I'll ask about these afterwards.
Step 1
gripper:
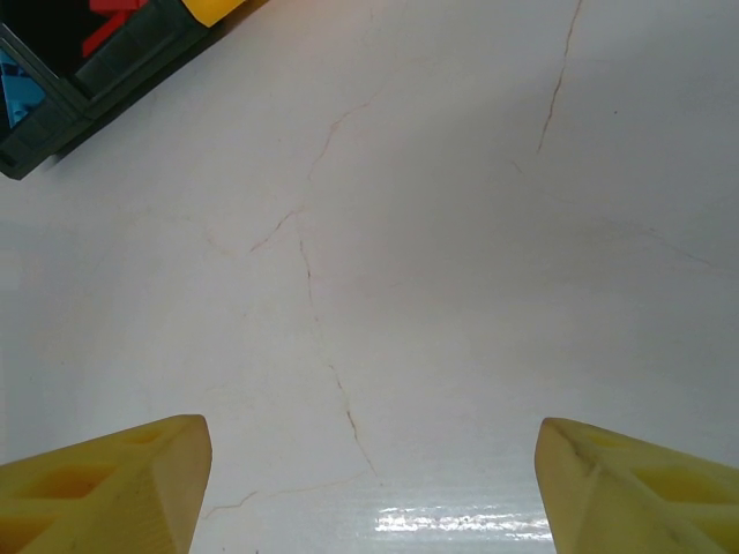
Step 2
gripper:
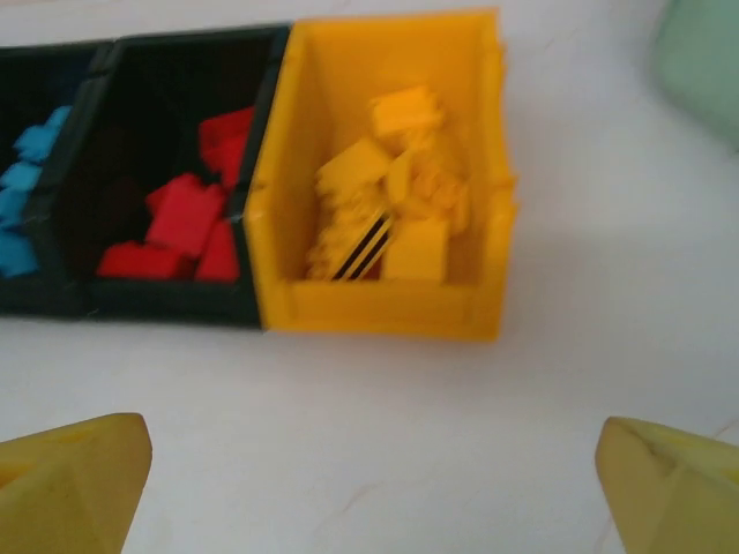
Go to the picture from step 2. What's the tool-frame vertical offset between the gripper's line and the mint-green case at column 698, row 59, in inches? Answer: Seen from the wrist camera, the mint-green case at column 698, row 59 sits off the gripper axis vertically, at 3 inches up.
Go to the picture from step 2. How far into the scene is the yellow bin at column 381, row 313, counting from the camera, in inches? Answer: The picture puts the yellow bin at column 381, row 313 at a depth of 9 inches.
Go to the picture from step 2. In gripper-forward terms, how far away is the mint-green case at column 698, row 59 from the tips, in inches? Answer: The forward offset of the mint-green case at column 698, row 59 from the gripper's fingertips along the gripper's axis is 9 inches.
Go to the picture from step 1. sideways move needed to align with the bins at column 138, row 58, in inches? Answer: The side-to-side move that centers the gripper on the bins at column 138, row 58 is 5 inches left.
